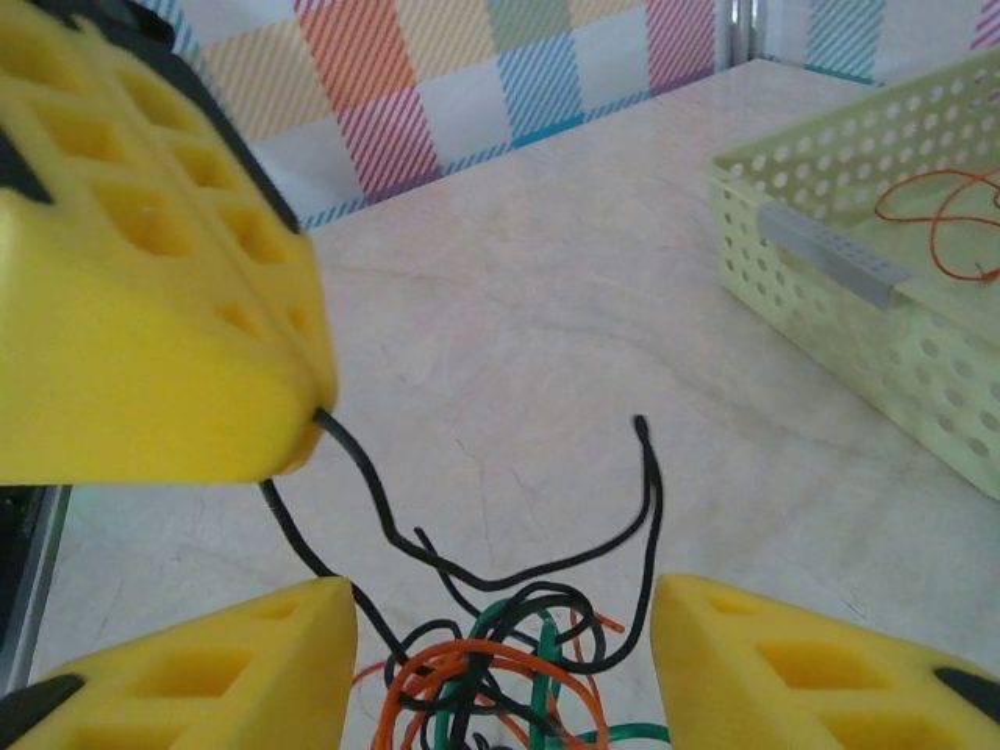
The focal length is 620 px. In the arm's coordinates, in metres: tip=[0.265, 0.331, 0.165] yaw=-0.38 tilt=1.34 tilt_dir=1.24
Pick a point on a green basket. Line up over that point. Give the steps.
Green basket: pixel (849, 282)
Spot straight below the gripper: below the picture
Offset right in the picture ≈ 0.130 m
Offset up in the picture ≈ 0.167 m
Picture right, in the arm's axes = (cos(yaw), sin(yaw)) = (cos(-0.38), sin(-0.38)) = (0.929, -0.371)
Picture up, in the arm's axes = (-sin(yaw), cos(yaw)) = (0.371, 0.929)
Move = offset right × picture right + offset up × picture up = 0.130 × (0.929, -0.371) + 0.167 × (0.371, 0.929) = (0.183, 0.107) m
Goal = tip + move = (0.265, 0.331) + (0.183, 0.107) = (0.448, 0.438) m
Length of the move = √(0.183² + 0.107²) = 0.212 m
Lined up to begin with (within 0.02 m)? 0.212 ≥ 0.02, so no
